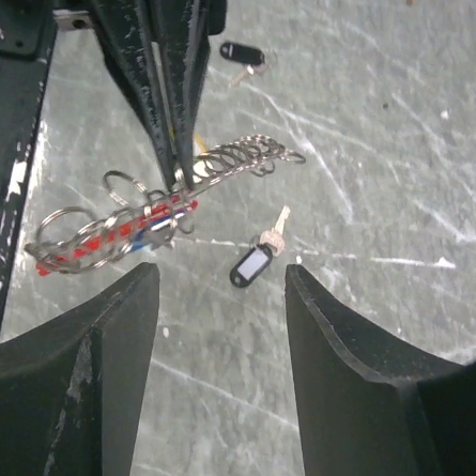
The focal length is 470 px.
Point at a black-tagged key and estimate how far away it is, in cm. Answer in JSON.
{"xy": [256, 261], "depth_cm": 43.6}
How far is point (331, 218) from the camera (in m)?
0.47
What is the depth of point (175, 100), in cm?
18.0
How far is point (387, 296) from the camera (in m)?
0.46
